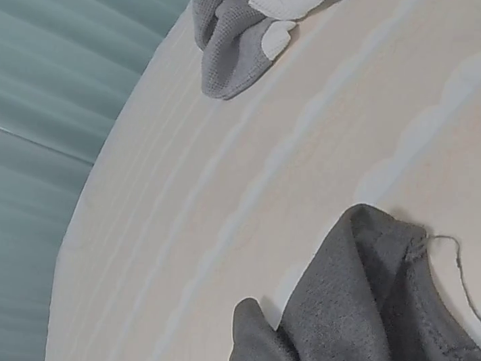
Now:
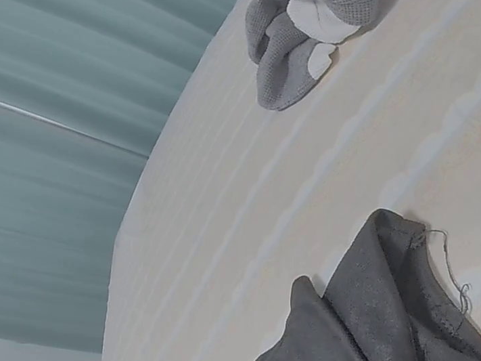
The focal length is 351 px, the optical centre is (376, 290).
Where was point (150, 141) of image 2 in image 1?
[96, 147]
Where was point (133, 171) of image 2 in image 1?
[79, 182]
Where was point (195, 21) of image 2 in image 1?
[146, 22]
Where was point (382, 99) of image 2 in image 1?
[355, 72]
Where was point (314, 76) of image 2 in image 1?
[270, 56]
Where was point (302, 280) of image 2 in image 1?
[247, 303]
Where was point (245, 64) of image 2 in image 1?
[193, 52]
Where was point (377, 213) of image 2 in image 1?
[355, 209]
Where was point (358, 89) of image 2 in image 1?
[323, 64]
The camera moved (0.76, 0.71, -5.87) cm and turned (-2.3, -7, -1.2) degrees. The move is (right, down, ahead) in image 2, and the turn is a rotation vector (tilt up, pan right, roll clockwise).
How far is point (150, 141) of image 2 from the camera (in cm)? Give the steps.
Same point in image 1: (96, 147)
Lens distortion: too large to triangulate
Estimated depth ≈ 132.1 cm
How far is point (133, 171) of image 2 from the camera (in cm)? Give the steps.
Same point in image 1: (79, 182)
Lens distortion: too large to triangulate
Estimated depth ≈ 138.1 cm
